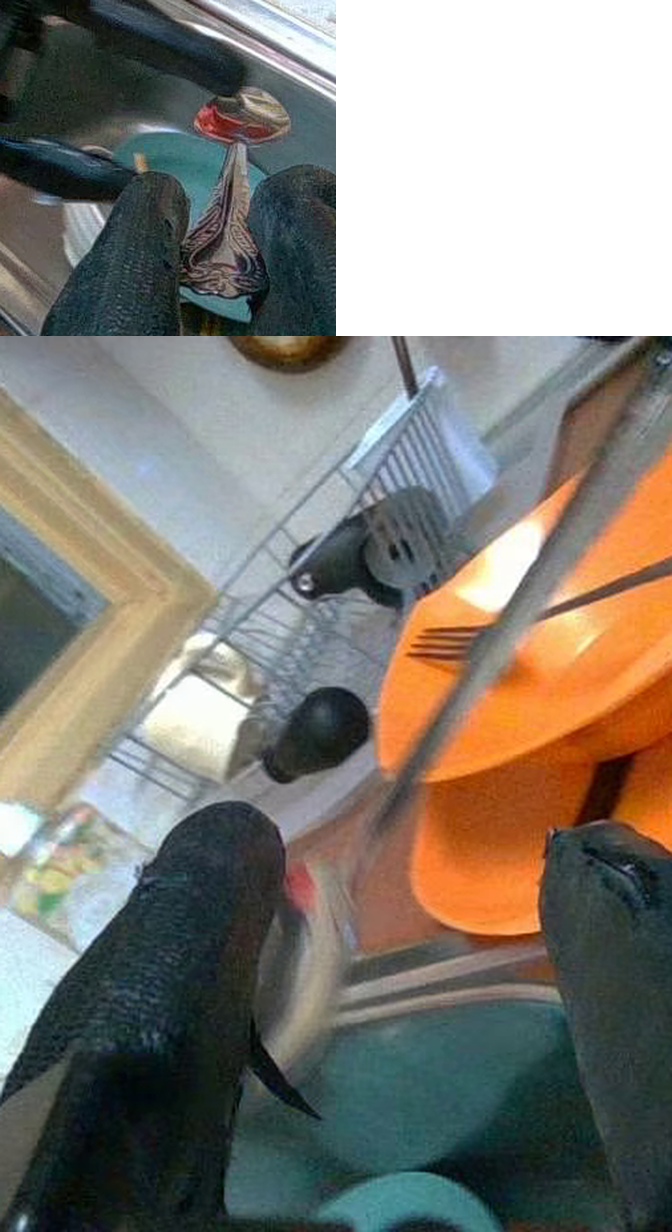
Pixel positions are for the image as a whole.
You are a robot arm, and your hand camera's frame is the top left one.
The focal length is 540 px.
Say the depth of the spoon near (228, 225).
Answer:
That's 10.4 cm.
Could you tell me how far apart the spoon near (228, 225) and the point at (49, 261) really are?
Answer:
Roughly 39.1 cm.
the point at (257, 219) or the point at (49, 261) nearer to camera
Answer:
The point at (257, 219), by the look of it.
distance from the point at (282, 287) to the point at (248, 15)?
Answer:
roughly 58.5 cm
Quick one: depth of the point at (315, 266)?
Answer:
It's roughly 6.9 cm from the lens.
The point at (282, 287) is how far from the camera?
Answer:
Approximately 7.5 cm.
